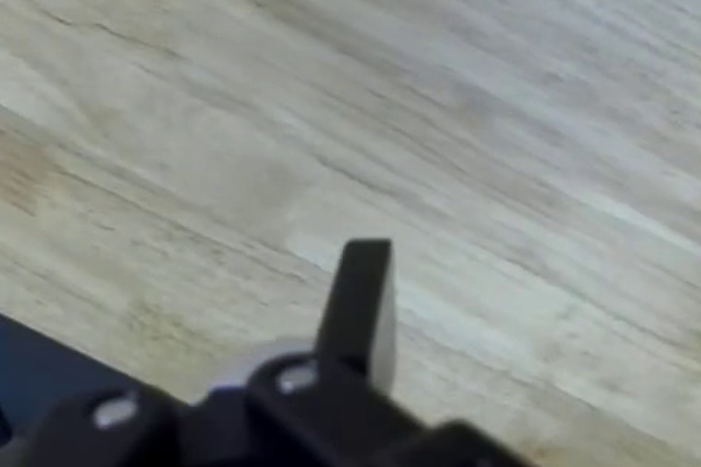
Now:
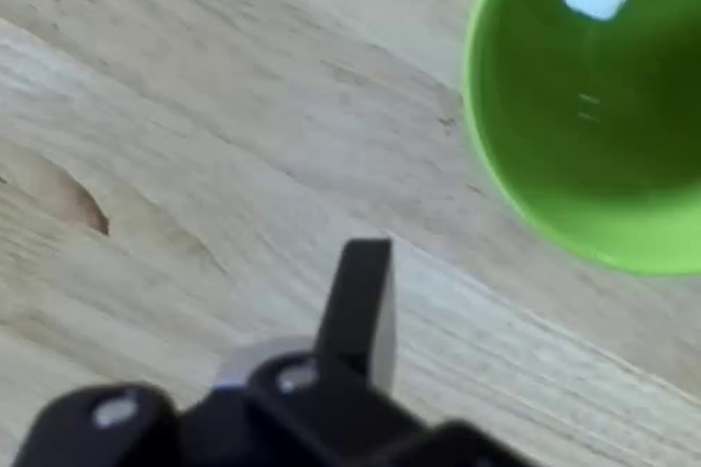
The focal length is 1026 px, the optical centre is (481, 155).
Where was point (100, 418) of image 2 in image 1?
on the gripper
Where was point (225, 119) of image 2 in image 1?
out of view
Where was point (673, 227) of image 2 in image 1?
out of view
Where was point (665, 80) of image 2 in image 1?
out of view
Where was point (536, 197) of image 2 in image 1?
out of view
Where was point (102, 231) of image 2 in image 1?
out of view
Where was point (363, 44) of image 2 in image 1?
out of view
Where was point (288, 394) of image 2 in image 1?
on the gripper
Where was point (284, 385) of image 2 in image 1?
on the gripper
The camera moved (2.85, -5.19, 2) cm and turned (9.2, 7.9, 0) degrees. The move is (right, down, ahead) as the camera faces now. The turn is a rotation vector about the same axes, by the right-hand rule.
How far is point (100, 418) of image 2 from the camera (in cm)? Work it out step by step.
Same point in image 1: it moves with the camera, so can't triangulate
Depth: about 10.4 cm
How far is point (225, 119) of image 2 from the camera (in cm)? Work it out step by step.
Same point in image 1: out of view, so can't triangulate
Depth: about 31.3 cm
